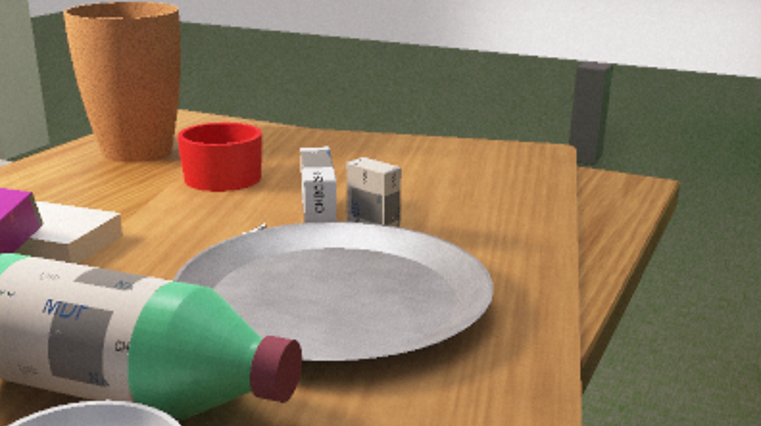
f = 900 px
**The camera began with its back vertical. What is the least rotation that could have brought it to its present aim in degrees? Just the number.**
21

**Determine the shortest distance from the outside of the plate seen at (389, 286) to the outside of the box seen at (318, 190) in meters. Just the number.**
0.006

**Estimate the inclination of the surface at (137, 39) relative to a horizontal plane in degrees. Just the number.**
88

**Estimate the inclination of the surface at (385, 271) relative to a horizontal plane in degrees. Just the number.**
0

